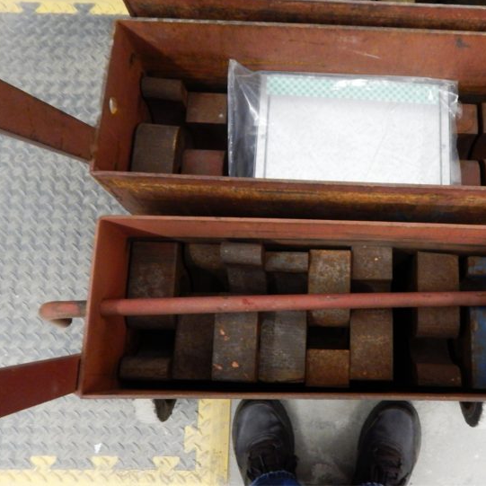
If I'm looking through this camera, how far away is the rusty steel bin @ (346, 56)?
That's 37.1 inches.
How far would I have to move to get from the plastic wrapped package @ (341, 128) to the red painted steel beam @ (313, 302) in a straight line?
They're about 12.2 inches apart.
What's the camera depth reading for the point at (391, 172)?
The point at (391, 172) sits about 37.1 inches away.
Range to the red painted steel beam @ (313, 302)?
About 32.7 inches.
